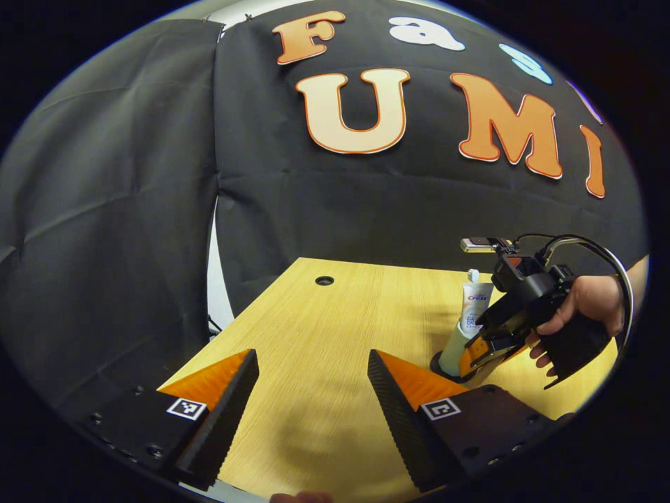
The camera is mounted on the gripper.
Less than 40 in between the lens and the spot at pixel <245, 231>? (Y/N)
Y

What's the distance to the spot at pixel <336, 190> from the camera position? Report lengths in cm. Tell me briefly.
The depth of the spot at pixel <336, 190> is 63 cm.

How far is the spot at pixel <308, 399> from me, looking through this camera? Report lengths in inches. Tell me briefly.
The spot at pixel <308, 399> appears at a camera distance of 11 in.

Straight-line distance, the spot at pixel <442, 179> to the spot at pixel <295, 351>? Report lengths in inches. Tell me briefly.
distance from the spot at pixel <442, 179> to the spot at pixel <295, 351> is roughly 23 in

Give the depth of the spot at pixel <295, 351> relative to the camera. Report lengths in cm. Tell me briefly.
The spot at pixel <295, 351> is at a depth of 37 cm.

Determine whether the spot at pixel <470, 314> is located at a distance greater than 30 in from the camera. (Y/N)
N

